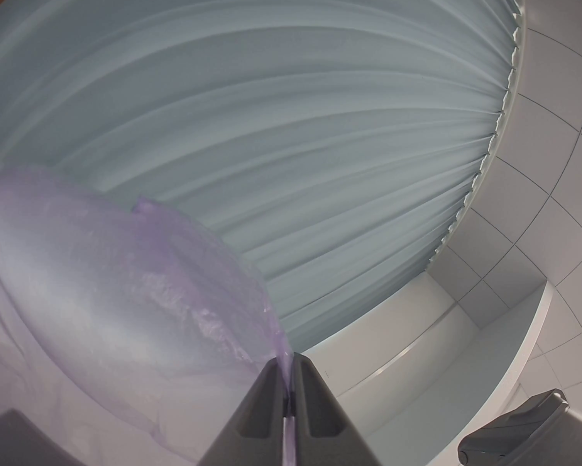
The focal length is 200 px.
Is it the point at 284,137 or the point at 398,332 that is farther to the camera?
the point at 398,332

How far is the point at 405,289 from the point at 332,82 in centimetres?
233.6

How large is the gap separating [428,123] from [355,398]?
216.0 centimetres

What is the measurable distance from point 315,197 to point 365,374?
1.885 m

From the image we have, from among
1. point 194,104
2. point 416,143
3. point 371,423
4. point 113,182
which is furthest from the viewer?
point 371,423

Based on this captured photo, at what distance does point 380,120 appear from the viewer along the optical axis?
60.8cm

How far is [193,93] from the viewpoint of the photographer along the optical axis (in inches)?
14.96

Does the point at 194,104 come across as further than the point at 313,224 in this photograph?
No

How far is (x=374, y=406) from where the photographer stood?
138.2 centimetres

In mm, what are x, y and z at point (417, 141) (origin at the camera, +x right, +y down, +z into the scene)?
(538, -402, 748)

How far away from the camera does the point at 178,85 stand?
0.336 m

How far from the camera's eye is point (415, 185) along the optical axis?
3.083 ft

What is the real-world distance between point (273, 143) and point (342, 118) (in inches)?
8.87

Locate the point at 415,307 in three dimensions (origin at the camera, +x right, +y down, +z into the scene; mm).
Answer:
(1442, 818, 1974)

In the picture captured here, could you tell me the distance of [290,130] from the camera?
0.505 m

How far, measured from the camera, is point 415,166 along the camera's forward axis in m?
0.843

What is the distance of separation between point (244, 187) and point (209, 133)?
0.197 m

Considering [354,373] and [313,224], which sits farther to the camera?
[354,373]

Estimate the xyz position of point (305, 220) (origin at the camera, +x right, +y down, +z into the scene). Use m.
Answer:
(0.053, -0.048, 0.738)

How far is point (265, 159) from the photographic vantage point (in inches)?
21.40

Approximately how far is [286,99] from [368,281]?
51.49 inches

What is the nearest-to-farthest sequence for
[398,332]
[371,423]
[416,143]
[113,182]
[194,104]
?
[113,182] → [194,104] → [416,143] → [371,423] → [398,332]

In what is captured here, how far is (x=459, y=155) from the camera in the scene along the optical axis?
39.18 inches
